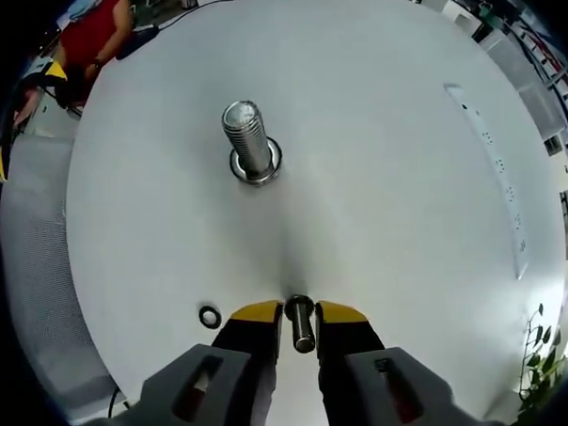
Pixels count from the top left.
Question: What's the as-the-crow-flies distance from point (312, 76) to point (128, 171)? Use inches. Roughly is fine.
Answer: ~8 in

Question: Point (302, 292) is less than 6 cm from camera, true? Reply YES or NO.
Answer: NO

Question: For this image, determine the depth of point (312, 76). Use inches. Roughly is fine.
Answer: ~7 in

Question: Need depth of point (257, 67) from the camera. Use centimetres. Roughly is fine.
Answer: ~17 cm

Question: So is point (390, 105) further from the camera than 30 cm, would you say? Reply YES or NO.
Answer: NO

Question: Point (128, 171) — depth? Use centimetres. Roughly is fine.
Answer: ~16 cm

